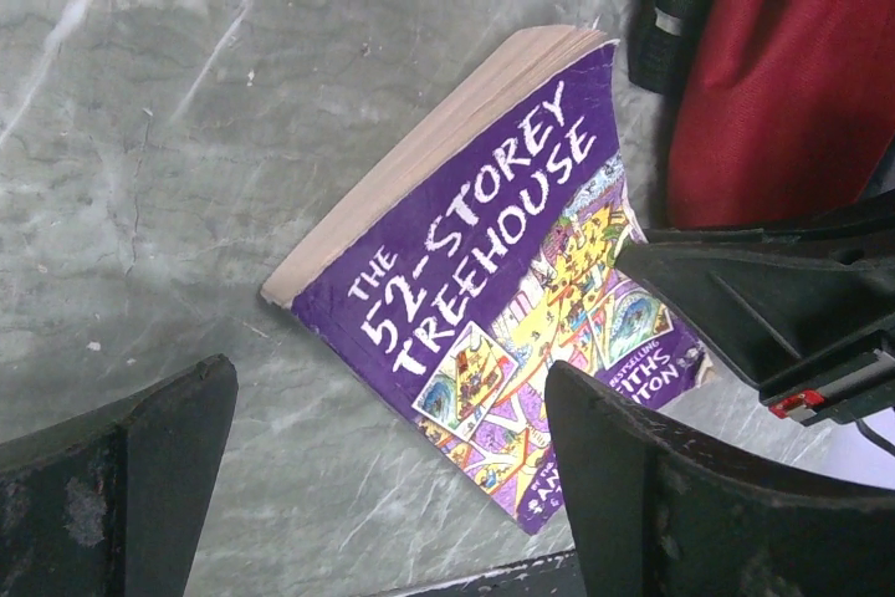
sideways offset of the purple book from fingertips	right 29 millimeters
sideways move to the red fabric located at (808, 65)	right 168 millimeters
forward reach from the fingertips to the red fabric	134 millimeters
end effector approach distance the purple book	45 millimeters
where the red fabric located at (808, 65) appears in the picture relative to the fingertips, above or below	above
